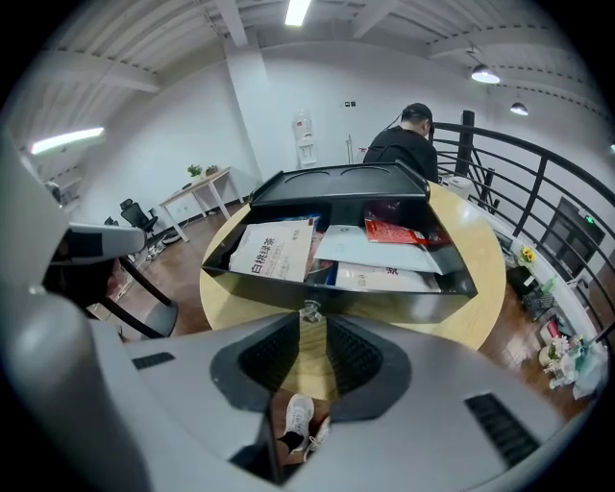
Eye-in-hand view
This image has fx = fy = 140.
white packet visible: True
